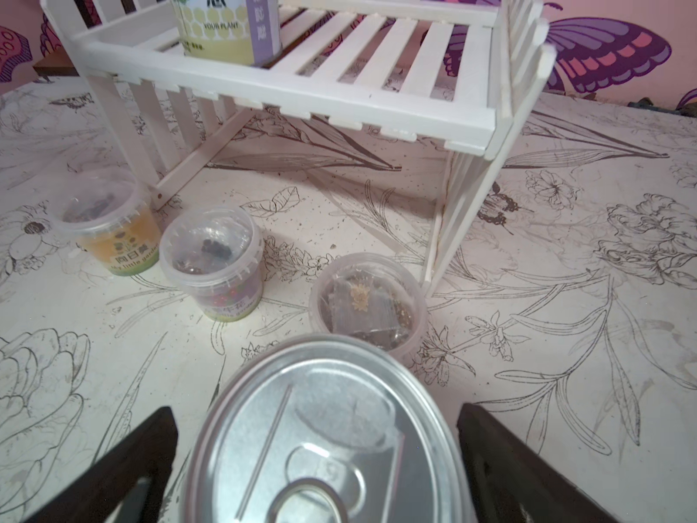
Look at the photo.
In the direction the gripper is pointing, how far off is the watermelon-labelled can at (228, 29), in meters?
Approx. 0.17 m.
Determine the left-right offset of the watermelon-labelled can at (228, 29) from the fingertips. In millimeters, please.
Just about 60 mm left.
